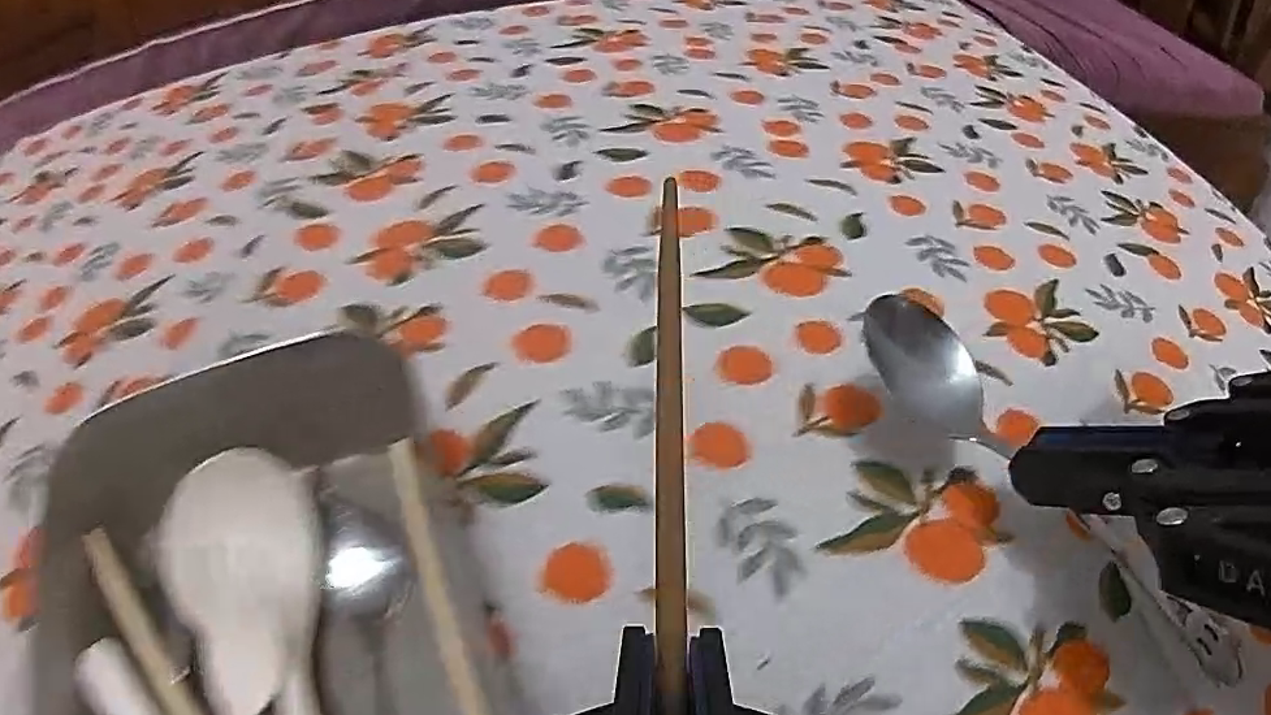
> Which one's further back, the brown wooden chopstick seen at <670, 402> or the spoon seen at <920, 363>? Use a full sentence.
Between the spoon seen at <920, 363> and the brown wooden chopstick seen at <670, 402>, the one that lies farther from the camera is the spoon.
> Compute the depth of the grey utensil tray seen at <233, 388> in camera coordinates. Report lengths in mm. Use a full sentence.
The estimated depth of the grey utensil tray seen at <233, 388> from the camera is 220mm.
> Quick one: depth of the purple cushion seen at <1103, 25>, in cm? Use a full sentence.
Seen from the camera, the purple cushion seen at <1103, 25> lies at a depth of 90.8cm.
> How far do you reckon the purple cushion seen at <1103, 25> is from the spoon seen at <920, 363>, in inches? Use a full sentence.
The actual distance between the purple cushion seen at <1103, 25> and the spoon seen at <920, 363> is close to 41.4in.
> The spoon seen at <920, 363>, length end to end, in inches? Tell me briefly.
At its longest, the spoon seen at <920, 363> measures roughly 2.0in.
